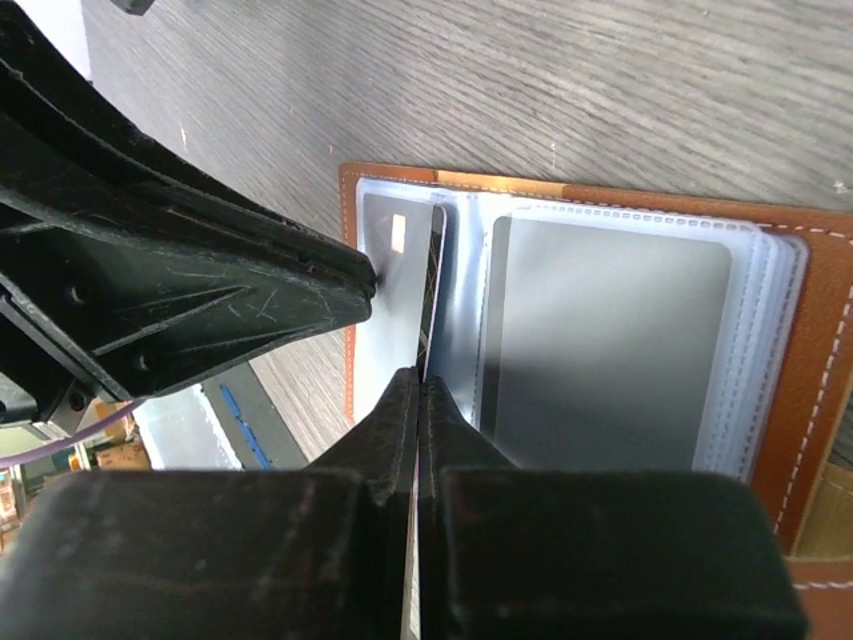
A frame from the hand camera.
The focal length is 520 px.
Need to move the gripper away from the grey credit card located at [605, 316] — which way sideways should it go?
Left

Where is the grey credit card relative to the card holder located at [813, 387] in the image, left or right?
Left

